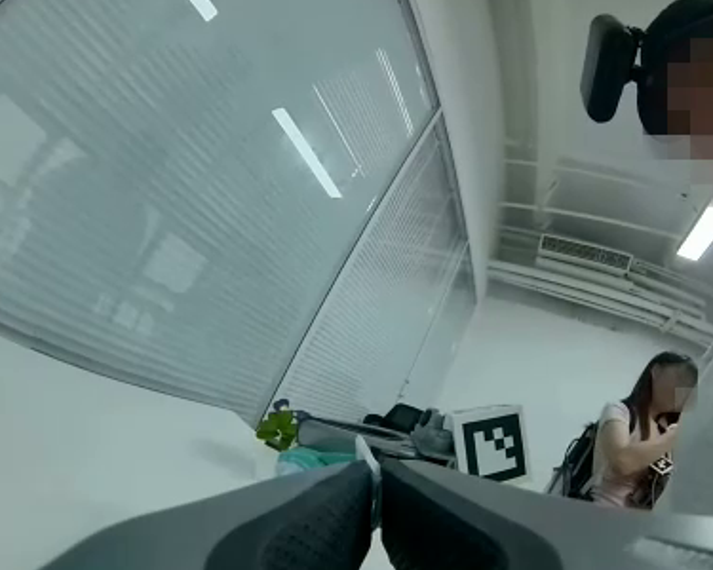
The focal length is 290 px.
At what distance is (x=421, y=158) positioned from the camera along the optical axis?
1.279 metres

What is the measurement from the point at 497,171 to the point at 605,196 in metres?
1.074

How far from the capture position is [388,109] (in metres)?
1.013

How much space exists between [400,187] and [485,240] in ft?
5.668

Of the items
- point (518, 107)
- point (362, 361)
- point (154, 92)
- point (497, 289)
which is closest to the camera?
point (154, 92)

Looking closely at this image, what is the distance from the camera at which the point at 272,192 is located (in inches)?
28.78

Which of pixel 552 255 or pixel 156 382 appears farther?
pixel 552 255

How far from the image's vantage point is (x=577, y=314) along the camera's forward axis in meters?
2.682

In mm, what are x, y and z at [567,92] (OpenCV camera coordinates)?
(1496, -1473, 1613)

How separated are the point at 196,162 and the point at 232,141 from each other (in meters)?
0.100

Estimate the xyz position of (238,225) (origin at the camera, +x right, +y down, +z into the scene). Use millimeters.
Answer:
(-285, -148, 678)

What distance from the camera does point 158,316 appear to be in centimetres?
56.4

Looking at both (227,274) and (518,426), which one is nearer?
(518,426)

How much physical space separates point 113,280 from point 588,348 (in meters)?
3.610

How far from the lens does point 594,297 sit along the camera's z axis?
2.295 meters

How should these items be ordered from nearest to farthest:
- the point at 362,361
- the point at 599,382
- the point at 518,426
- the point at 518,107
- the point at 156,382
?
1. the point at 518,426
2. the point at 156,382
3. the point at 362,361
4. the point at 518,107
5. the point at 599,382

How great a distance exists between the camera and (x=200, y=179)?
1.890ft

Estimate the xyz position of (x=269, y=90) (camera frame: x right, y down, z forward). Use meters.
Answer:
(-0.217, -0.481, 0.637)

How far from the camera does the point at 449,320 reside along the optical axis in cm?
225.5

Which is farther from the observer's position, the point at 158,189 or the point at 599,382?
the point at 599,382

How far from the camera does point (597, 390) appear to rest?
2223 mm

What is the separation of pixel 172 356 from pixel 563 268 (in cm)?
305.3

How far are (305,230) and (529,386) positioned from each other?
2786 millimetres
